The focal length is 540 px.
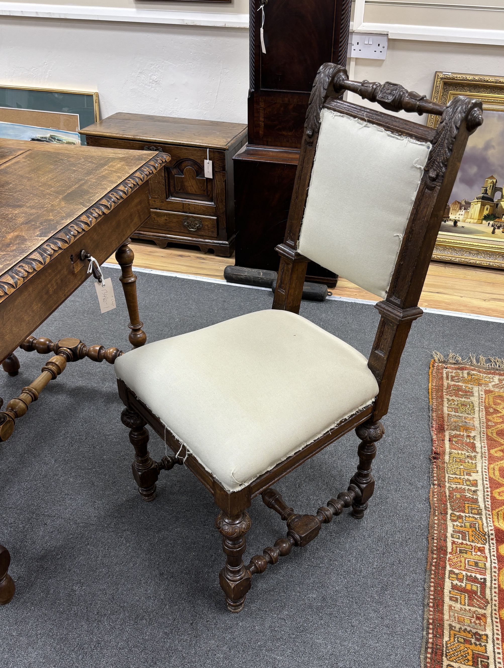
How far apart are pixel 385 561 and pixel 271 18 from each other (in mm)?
2202

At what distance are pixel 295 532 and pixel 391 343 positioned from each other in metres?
0.58

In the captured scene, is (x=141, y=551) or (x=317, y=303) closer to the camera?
(x=141, y=551)

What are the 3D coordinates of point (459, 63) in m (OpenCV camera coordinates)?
(1.05, -1.37, 2.75)

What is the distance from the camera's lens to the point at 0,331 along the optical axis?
1123 millimetres

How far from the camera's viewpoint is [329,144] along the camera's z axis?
1330 mm

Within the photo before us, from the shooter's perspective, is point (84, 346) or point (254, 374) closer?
point (254, 374)

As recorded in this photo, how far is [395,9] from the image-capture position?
269 centimetres

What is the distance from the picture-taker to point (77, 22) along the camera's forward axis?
3207mm

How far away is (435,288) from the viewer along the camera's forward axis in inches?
114

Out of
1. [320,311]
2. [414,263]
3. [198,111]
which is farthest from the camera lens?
[198,111]

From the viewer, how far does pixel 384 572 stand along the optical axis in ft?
4.99

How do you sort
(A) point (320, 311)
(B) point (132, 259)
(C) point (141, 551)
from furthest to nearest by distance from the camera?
(A) point (320, 311) > (B) point (132, 259) > (C) point (141, 551)

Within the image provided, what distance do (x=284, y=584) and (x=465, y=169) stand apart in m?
2.36

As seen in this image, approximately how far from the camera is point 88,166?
5.52ft

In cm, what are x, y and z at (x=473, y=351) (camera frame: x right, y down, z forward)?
(97, 8, 239)

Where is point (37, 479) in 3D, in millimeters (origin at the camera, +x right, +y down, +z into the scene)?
(-707, 480, 1789)

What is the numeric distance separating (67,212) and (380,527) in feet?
4.15

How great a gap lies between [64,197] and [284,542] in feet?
3.58

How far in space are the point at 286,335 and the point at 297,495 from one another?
598mm

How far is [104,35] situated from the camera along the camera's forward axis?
3191 millimetres

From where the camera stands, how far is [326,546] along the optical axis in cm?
159

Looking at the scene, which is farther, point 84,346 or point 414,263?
point 84,346
